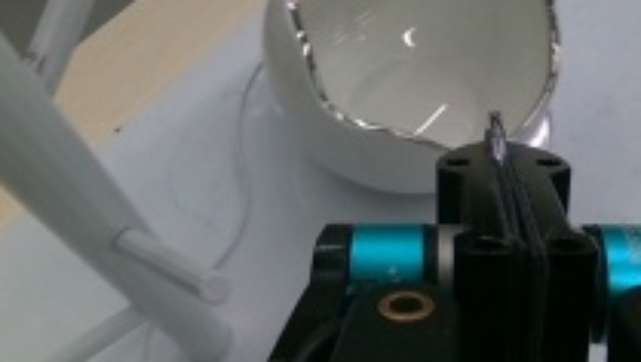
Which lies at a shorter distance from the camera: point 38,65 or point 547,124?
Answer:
point 38,65
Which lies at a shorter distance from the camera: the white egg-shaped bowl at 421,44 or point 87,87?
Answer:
the white egg-shaped bowl at 421,44
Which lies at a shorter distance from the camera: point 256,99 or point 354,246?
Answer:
point 354,246
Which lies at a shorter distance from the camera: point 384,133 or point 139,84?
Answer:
point 384,133
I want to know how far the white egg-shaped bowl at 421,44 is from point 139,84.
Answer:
about 17.2 cm
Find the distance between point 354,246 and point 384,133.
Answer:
about 16.6 cm
